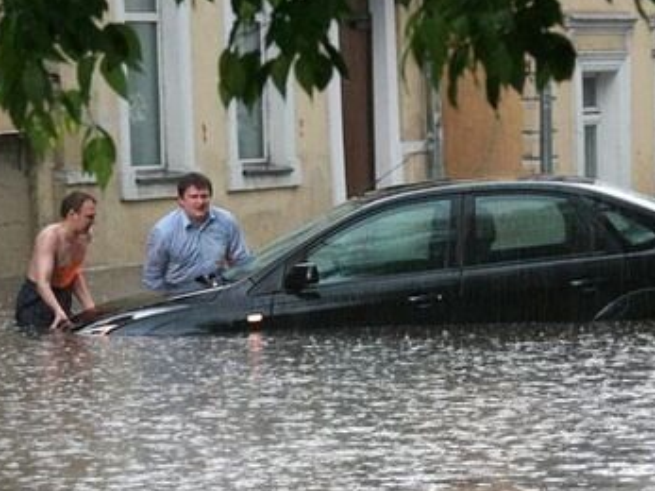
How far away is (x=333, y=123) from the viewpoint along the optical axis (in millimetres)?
36876

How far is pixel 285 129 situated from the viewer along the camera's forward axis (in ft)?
118

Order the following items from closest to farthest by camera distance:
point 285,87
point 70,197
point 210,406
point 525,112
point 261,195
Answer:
1. point 285,87
2. point 210,406
3. point 70,197
4. point 261,195
5. point 525,112

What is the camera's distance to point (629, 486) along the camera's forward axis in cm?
1351

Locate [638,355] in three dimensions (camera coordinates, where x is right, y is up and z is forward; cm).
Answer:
(180, -64, 1958)

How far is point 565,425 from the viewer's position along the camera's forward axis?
1615 centimetres

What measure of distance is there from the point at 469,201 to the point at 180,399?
3.18 metres

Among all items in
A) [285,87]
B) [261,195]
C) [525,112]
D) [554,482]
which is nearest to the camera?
[285,87]

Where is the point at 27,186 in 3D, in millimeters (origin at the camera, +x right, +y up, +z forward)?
(-2833, 561, 32047)

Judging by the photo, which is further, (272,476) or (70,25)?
(272,476)

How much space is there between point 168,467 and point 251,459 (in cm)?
47

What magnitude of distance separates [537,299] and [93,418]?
4.23 metres

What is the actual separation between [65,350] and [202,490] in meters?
7.18

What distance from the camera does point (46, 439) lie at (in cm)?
1628

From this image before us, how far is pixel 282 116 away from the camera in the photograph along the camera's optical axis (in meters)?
36.0

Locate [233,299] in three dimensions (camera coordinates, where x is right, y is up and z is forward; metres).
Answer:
(-0.56, -0.32, 20.29)

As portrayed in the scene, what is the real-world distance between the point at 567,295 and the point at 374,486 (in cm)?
695

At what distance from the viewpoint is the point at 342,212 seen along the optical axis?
67.2 feet

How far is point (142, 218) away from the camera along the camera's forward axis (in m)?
33.4

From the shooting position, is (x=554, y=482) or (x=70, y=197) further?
(x=70, y=197)

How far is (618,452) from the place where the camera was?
1490 cm

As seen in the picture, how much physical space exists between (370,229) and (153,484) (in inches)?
254
